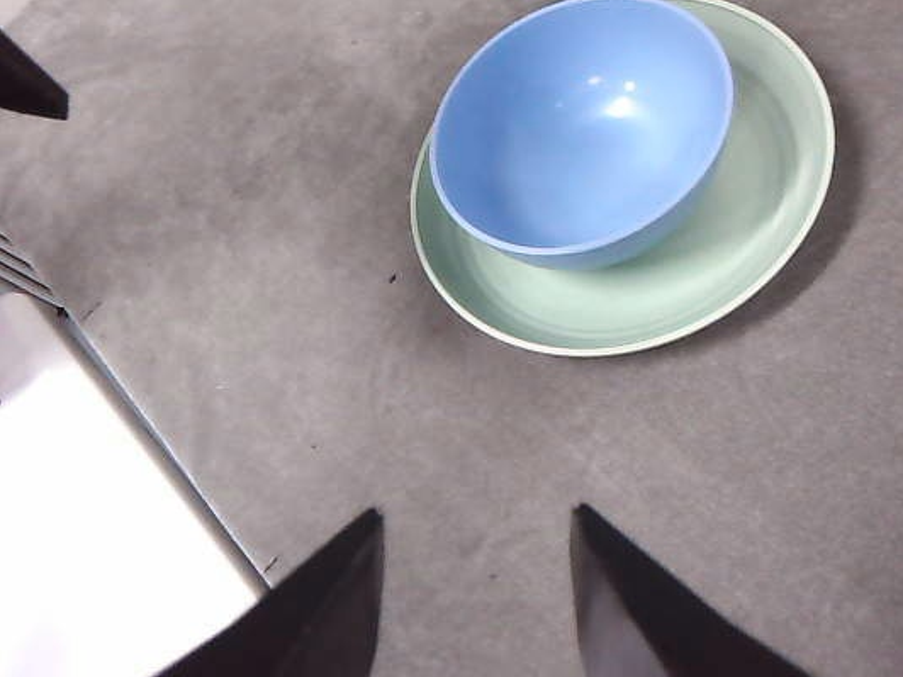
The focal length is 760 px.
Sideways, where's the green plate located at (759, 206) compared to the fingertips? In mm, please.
That's 129 mm right.

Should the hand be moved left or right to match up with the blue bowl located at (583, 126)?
Looks like right.

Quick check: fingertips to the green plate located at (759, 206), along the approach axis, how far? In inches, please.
About 9.6 in.

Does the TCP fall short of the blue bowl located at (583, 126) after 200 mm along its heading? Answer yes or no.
Yes

